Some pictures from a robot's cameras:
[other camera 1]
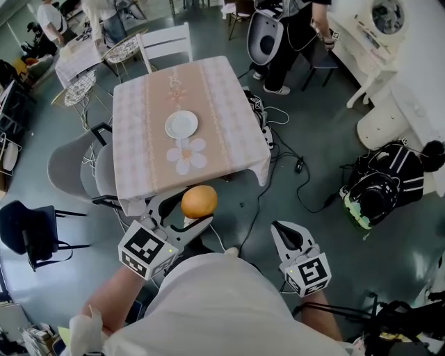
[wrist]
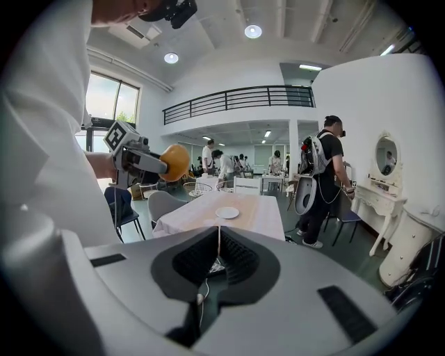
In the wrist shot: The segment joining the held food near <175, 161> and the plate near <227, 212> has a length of 56 centimeters.
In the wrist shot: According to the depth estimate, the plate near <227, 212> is 68 centimeters from the camera.
